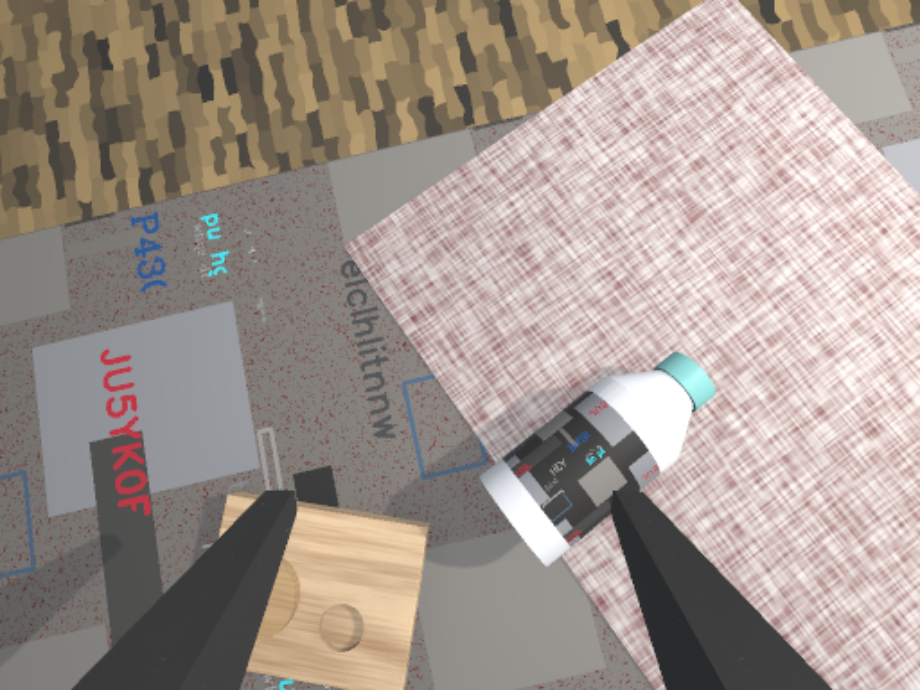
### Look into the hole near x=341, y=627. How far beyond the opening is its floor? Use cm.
~0.5 centimeters

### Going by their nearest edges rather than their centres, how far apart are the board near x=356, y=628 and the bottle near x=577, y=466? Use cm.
~3.9 centimeters

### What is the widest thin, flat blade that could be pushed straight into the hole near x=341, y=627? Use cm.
~2.4 centimeters

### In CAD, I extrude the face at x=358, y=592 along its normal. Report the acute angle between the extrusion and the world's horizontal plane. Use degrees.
~90°

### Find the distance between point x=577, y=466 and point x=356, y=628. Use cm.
~14.9 centimeters

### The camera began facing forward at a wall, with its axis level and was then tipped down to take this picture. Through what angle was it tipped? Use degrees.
~80°

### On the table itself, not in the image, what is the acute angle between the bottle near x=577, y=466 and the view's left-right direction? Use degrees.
~38°

